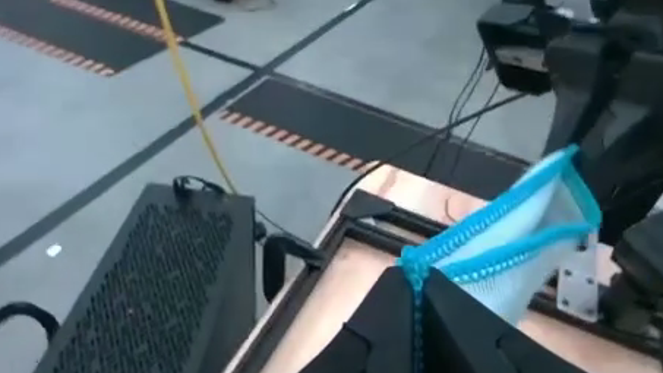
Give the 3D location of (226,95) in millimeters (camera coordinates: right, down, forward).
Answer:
(-538, -466, 2523)

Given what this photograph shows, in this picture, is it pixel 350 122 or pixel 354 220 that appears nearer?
pixel 354 220

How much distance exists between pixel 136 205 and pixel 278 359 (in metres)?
0.672

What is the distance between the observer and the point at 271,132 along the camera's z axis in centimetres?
232.3

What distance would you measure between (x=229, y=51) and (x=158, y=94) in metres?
0.600

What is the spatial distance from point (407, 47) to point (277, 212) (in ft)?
6.168

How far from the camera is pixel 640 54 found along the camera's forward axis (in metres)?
0.189

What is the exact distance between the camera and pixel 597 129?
19.8 centimetres

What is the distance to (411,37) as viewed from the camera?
340.2 cm

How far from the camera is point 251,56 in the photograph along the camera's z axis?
2885mm

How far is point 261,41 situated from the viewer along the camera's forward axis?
3042mm

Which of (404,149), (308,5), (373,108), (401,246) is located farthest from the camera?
(308,5)

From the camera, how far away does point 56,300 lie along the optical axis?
149.8cm

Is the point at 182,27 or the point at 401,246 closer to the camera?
the point at 401,246

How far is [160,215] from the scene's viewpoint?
102.8 centimetres

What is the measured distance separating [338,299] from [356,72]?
8.096 ft

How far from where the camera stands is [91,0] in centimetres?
321.2

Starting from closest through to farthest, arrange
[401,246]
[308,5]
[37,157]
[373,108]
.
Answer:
1. [401,246]
2. [37,157]
3. [373,108]
4. [308,5]

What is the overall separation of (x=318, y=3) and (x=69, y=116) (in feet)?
6.845

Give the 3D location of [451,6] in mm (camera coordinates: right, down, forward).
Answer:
(1004, -1496, 3935)

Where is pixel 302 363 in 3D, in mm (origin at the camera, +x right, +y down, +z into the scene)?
(-30, 185, 491)

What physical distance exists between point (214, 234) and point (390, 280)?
3.089 feet

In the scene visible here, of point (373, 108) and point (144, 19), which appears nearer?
point (373, 108)
